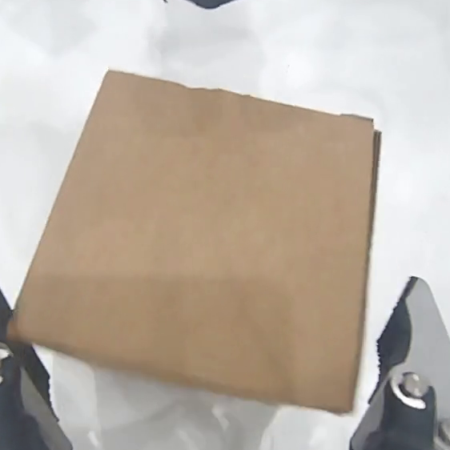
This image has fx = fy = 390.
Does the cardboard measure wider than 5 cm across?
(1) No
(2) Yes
2
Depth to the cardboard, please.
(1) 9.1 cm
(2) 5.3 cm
1
